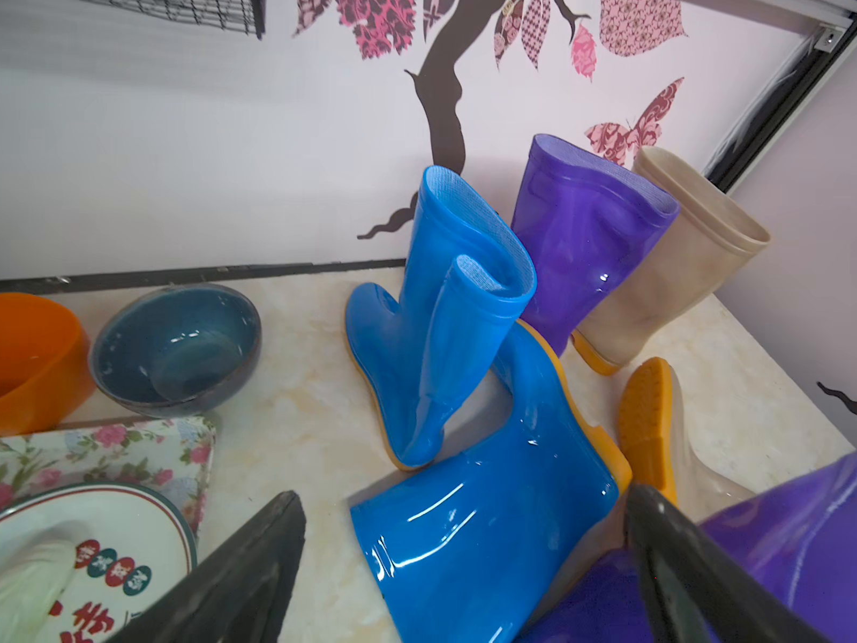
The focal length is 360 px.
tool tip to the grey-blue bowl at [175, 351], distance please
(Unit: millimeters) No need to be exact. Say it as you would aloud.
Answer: Four hundred thirty-one millimetres.
